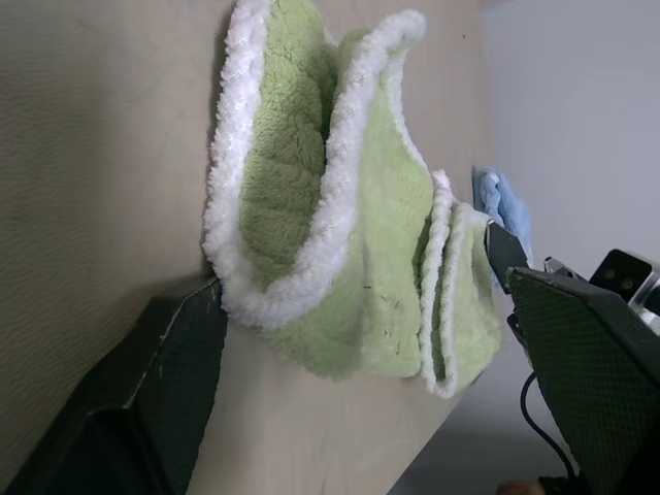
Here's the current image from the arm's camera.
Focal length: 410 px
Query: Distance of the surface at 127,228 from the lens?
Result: around 8 cm
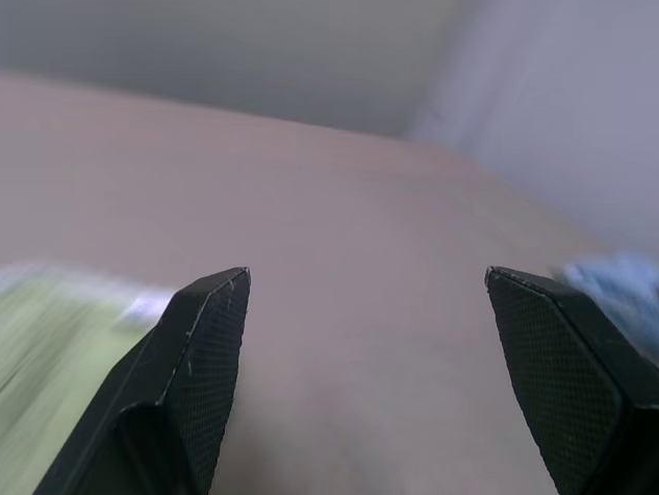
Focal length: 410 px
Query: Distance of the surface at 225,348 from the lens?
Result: around 8 cm
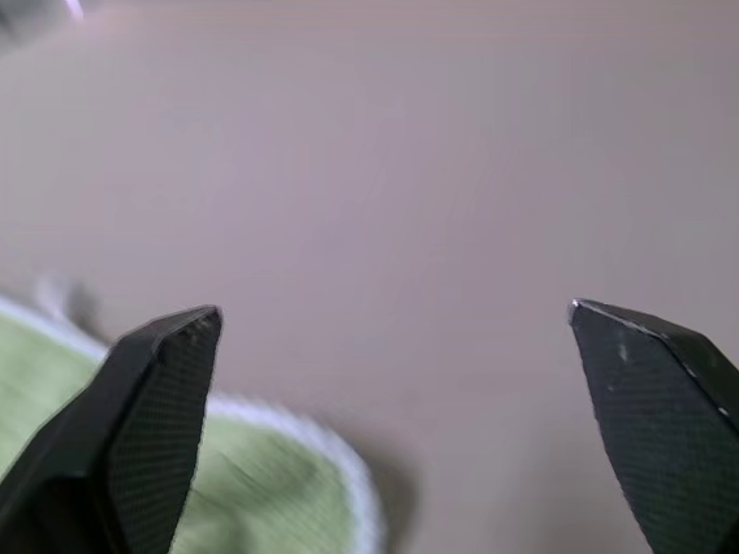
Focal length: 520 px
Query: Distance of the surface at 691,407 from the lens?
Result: around 7 cm
